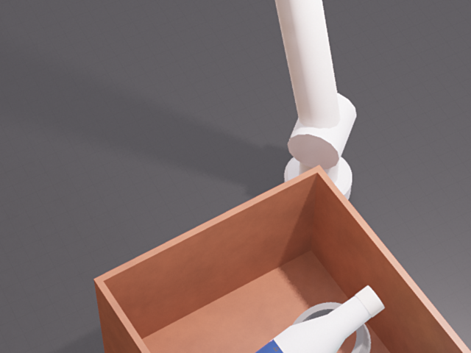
How much farther away does pixel 86,75 sit than pixel 393,334?
a) 1.0 feet b) 0.2 feet c) 0.4 feet
-> a
I need to know: is pixel 287,7 nearer the camera than pixel 18,176 is?
a) Yes b) No
-> a
Looking at this photo, what's the depth of pixel 193,192?
a) 6.0 feet b) 12.6 feet c) 26.1 feet d) 2.9 feet
-> a
Estimate the camera's range to pixel 54,185.
a) 4.3 feet b) 8.5 feet c) 6.0 feet d) 3.0 feet
-> c
Looking at this photo, what's the depth of pixel 241,326?
a) 20.7 feet b) 5.6 feet c) 10.8 feet
-> b
